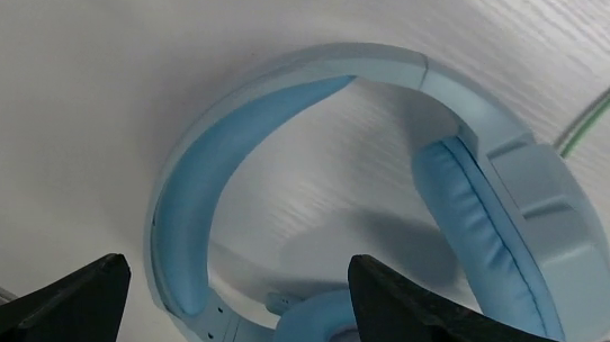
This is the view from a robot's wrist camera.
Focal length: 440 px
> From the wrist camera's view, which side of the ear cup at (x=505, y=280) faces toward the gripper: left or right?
left
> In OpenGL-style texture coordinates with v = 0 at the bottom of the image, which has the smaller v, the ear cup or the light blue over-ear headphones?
the ear cup
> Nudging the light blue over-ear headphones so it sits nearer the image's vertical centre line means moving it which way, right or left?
left
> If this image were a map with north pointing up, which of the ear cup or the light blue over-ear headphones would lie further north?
the light blue over-ear headphones
